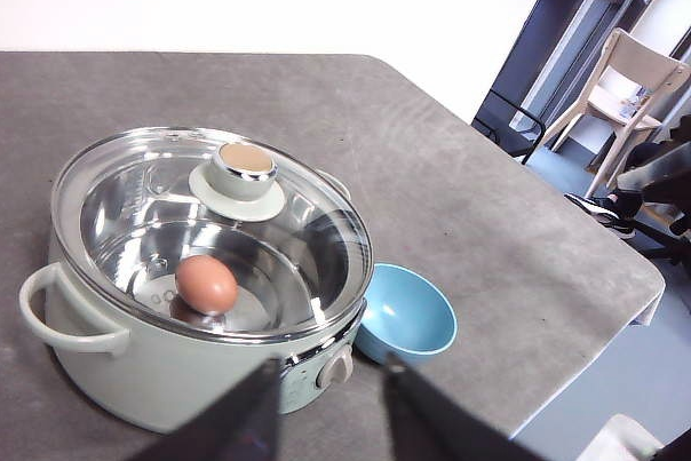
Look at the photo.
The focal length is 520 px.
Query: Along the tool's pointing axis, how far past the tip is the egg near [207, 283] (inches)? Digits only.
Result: 10.8
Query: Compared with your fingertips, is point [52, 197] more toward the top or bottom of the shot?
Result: Top.
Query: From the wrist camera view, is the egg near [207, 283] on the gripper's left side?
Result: Yes.
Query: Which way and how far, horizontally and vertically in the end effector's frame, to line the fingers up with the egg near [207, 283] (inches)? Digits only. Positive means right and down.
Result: (-4.0, 3.5)
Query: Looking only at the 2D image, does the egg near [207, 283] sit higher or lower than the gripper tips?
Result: Higher.
